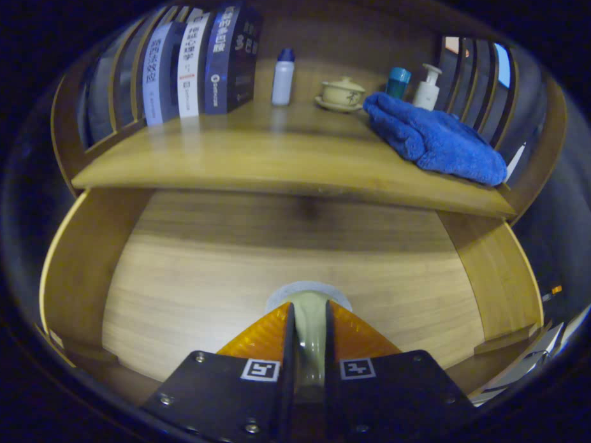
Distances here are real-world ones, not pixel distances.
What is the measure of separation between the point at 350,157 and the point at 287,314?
6.20 inches

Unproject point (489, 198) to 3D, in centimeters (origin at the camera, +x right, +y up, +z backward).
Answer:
(23.0, 3.5, -16.7)

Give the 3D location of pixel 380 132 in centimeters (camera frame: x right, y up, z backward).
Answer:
(10.5, 13.1, -22.9)

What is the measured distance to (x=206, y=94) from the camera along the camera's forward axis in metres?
0.231

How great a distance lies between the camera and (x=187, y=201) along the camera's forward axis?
28.8 centimetres

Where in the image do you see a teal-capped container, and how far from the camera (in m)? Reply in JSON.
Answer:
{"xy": [398, 81], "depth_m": 0.258}

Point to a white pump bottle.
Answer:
[427, 86]

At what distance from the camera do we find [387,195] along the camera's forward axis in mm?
147

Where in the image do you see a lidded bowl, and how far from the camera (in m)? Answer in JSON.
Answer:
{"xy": [342, 93], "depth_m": 0.273}

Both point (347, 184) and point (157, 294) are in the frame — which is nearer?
point (347, 184)

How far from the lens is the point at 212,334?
16.6 centimetres

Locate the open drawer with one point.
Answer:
[90,257]

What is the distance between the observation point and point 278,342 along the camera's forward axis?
8.5 cm

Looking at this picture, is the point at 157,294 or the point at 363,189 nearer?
the point at 363,189

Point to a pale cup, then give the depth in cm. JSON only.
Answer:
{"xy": [310, 312], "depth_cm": 12.0}

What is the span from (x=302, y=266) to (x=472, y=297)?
0.259m

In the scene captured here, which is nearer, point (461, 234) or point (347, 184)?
point (347, 184)

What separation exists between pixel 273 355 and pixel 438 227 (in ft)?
1.095

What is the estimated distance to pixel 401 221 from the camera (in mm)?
291

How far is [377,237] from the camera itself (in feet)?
0.878

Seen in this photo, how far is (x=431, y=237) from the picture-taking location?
0.273 metres

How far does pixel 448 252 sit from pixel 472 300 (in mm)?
97
